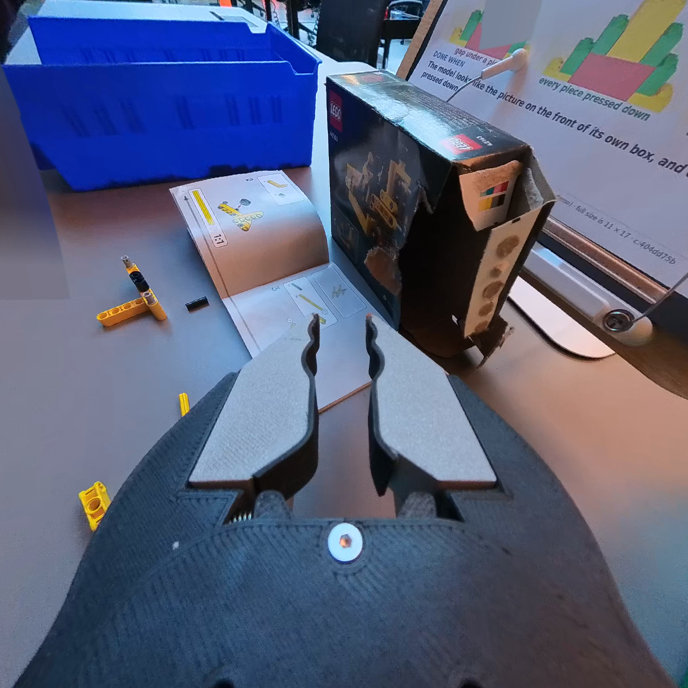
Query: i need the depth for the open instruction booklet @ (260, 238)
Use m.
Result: 0.230 meters
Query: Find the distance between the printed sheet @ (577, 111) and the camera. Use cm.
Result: 16.7 centimeters
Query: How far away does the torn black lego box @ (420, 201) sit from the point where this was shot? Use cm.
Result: 14.5 centimeters
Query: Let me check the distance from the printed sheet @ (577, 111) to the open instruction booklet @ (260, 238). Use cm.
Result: 21.7 centimeters
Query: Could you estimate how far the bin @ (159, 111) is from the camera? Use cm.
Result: 27.7 centimeters
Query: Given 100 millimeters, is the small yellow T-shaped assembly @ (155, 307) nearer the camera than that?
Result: No
